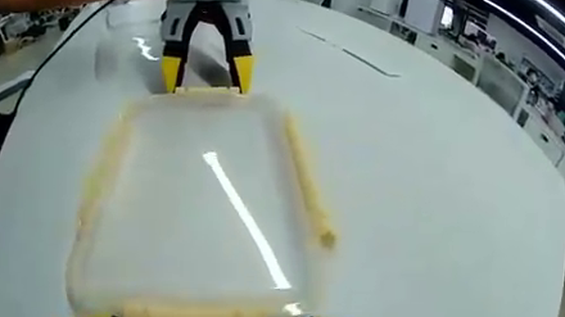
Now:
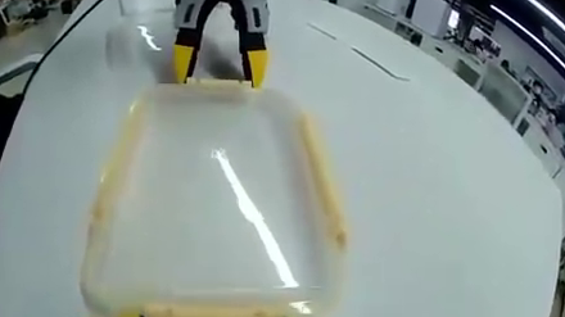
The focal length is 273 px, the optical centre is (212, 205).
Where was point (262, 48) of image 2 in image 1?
[248, 54]
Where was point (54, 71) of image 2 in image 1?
[45, 86]
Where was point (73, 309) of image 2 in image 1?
[59, 313]
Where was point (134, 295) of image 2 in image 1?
[117, 298]
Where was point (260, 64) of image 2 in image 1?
[246, 70]
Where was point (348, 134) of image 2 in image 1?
[336, 132]
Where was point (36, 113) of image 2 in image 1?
[28, 126]
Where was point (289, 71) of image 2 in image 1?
[277, 74]
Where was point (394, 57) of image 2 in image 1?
[387, 55]
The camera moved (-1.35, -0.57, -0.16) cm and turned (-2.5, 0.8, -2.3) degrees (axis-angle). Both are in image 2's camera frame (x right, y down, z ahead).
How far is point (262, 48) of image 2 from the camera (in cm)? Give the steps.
Match in image 1: (248, 54)
Lens distortion: too large to triangulate
Depth ≈ 23.3 cm
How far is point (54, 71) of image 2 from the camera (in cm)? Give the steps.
Match in image 1: (45, 86)
Lens distortion: too large to triangulate
Depth ≈ 30.3 cm
